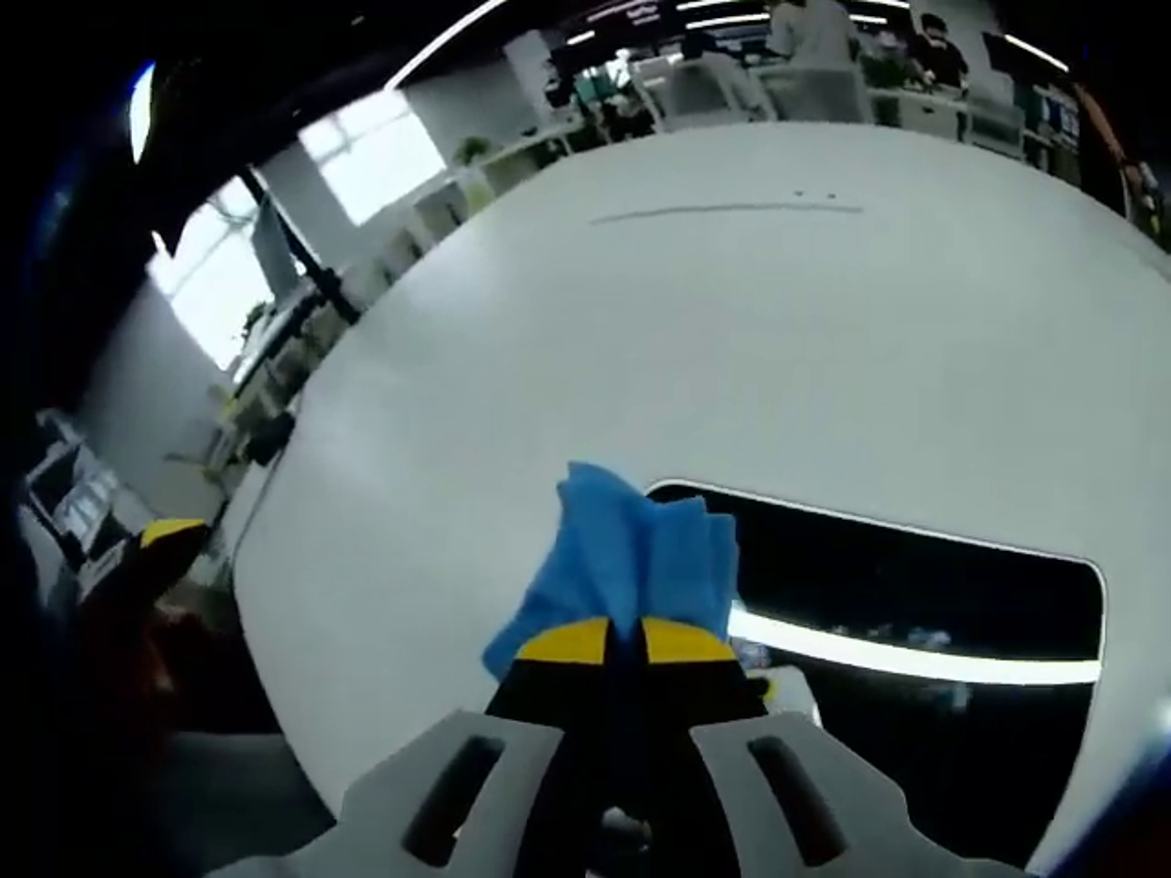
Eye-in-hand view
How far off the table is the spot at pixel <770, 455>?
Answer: About 0 mm
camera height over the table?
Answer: About 139 mm
